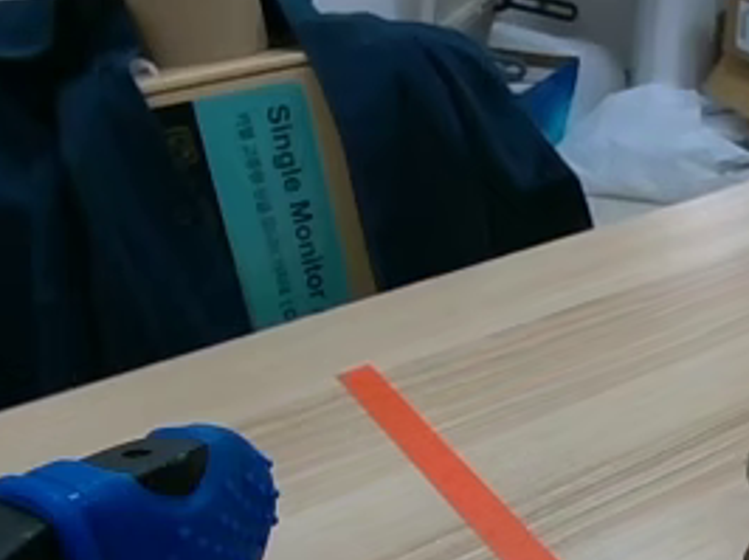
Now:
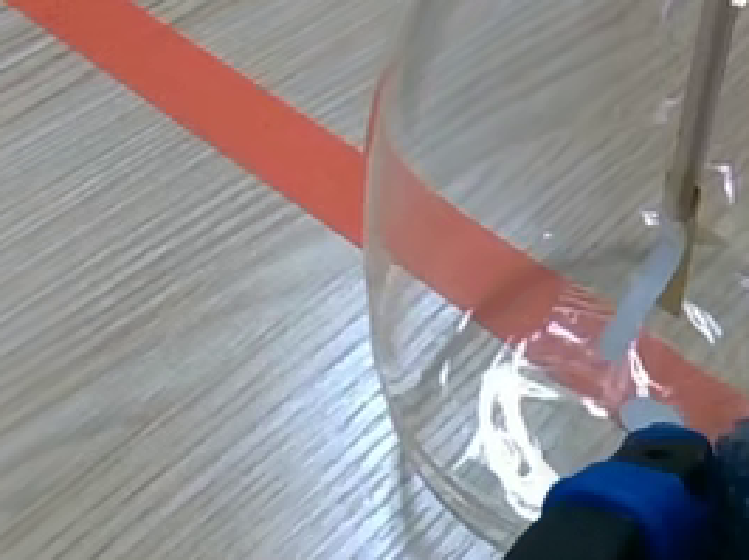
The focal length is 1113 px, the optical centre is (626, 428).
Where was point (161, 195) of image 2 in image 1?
out of view
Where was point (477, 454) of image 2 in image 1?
out of view
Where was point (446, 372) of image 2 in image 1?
out of view
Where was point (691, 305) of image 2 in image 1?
out of view
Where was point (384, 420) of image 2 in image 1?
out of view
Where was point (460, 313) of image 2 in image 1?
out of view
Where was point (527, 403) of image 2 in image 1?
out of view
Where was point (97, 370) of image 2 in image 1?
out of view
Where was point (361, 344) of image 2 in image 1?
out of view
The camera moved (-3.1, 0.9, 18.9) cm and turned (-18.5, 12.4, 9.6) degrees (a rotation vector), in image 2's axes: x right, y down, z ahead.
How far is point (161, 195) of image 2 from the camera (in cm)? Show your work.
Same point in image 1: out of view, so can't triangulate
Depth ≈ 22.2 cm
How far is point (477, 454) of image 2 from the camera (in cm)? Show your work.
Same point in image 1: out of view, so can't triangulate
Depth ≈ 18.2 cm
